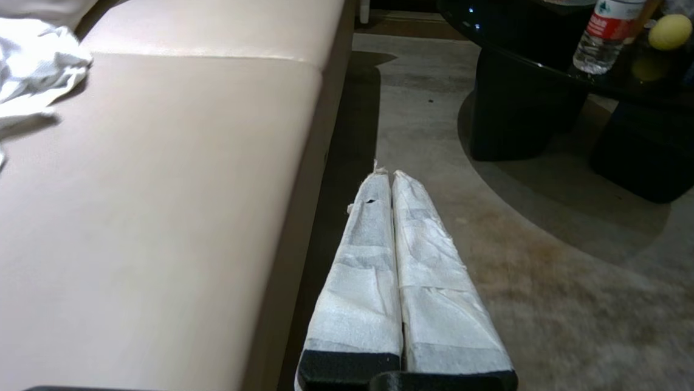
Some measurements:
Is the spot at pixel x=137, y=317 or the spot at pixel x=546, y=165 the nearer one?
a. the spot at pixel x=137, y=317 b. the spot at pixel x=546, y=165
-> a
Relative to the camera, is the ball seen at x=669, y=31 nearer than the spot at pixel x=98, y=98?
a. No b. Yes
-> a
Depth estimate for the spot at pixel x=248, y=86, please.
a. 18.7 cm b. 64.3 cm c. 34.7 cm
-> b
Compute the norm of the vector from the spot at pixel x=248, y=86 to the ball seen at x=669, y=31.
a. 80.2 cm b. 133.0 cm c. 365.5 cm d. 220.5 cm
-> a
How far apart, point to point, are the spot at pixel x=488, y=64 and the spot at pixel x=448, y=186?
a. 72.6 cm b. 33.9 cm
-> b
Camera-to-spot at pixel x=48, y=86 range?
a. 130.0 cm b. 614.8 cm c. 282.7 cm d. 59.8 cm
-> d
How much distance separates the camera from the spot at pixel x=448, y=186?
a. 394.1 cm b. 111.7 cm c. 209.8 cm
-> b
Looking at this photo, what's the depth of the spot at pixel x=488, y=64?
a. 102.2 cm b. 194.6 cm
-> a
